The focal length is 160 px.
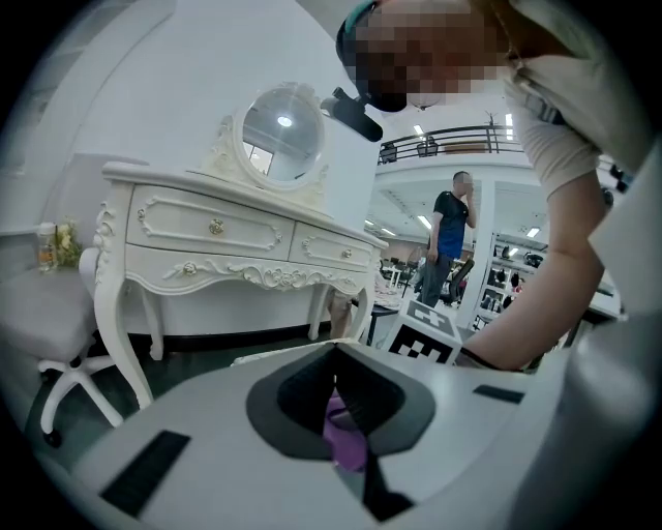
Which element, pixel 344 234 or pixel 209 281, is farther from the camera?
pixel 344 234

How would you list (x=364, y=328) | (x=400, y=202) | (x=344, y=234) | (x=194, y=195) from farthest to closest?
(x=400, y=202) → (x=364, y=328) → (x=344, y=234) → (x=194, y=195)

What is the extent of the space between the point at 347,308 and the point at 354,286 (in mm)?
334

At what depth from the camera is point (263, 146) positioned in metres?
0.64

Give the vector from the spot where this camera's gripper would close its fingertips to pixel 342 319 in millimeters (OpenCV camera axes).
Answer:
(64, 277, 800)

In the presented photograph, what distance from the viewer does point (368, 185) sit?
1.17 m

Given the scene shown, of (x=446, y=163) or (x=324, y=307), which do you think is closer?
(x=324, y=307)

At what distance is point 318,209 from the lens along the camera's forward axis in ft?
2.94

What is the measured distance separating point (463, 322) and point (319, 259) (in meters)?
2.61

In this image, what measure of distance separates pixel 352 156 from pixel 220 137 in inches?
32.94

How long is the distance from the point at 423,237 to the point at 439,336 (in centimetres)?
648.4

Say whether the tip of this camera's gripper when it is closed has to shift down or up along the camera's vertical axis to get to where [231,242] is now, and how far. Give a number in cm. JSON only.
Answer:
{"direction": "up", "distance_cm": 10.4}

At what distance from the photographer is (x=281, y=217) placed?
39.5cm

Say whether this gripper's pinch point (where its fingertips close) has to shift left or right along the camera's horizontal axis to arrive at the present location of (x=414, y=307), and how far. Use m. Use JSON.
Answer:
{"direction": "right", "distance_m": 0.080}

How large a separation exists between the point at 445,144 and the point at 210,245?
4026mm

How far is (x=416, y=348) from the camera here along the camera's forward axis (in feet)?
0.38

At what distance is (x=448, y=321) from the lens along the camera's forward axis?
139 millimetres

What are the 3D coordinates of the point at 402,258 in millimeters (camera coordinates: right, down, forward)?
(2976, -274, 6095)

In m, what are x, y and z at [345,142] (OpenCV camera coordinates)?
(0.104, -0.850, 0.911)

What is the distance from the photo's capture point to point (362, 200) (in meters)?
1.16

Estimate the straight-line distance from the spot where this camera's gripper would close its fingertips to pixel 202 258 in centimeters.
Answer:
33.5

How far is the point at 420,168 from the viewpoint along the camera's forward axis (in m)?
2.52

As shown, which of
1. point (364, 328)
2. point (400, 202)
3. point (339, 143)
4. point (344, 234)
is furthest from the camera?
point (400, 202)

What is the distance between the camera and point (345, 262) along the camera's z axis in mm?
562

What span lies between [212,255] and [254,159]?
61.5 centimetres

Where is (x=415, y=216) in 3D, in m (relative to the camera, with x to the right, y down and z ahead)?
(2.873, -1.640, 4.802)
